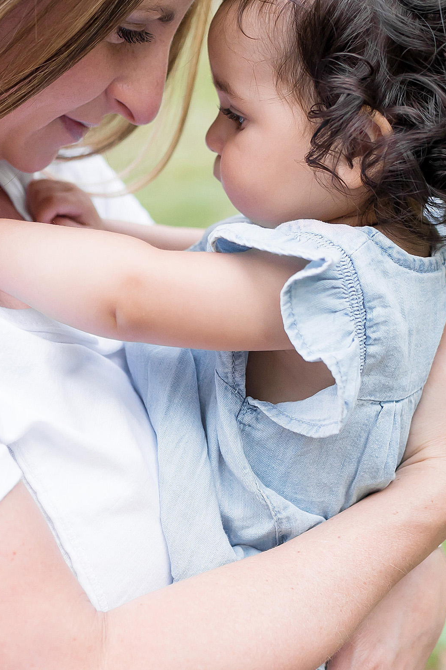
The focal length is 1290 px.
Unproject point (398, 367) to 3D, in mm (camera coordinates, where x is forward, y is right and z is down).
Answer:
(1362, 181, 34)

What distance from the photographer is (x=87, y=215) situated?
1.57 m

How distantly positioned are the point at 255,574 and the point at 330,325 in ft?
0.85

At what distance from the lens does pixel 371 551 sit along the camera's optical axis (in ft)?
4.10

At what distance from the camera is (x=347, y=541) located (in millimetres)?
1244

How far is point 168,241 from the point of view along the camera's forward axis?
1661 millimetres

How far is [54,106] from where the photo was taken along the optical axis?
1.30m

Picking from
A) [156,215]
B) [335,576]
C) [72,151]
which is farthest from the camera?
[156,215]

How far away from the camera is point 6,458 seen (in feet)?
3.32

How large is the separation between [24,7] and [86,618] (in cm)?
53

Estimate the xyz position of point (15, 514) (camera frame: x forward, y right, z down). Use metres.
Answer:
(1.00, -0.16, 0.14)

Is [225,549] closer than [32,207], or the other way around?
[225,549]

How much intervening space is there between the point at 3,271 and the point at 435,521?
0.50 m

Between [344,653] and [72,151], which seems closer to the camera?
[344,653]

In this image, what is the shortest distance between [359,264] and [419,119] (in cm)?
17

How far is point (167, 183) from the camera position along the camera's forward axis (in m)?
7.35

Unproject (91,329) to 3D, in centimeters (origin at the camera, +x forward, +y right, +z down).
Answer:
(127, -13, -1)

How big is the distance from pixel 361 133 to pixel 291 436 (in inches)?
12.6

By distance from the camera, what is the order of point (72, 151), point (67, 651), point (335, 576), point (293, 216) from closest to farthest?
point (67, 651) → point (335, 576) → point (293, 216) → point (72, 151)

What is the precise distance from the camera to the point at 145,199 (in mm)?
6860

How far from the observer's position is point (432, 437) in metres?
1.43

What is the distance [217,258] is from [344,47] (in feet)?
0.85
